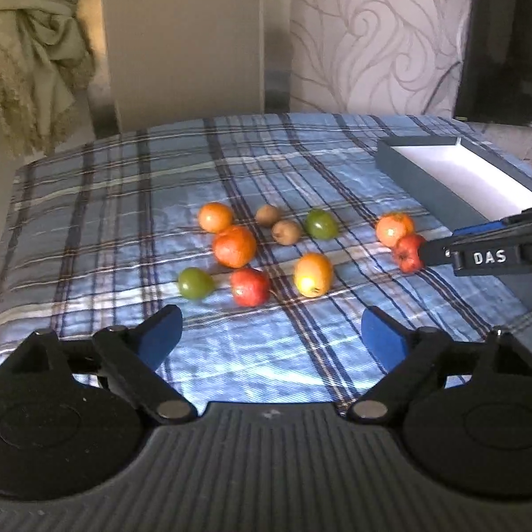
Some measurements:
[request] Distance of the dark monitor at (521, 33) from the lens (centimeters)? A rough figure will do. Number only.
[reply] 61
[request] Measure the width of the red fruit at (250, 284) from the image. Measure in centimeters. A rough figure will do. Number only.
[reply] 3
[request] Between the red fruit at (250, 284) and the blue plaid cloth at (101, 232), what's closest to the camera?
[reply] red fruit
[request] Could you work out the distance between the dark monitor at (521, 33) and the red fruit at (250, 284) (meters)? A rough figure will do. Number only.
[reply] 1.02
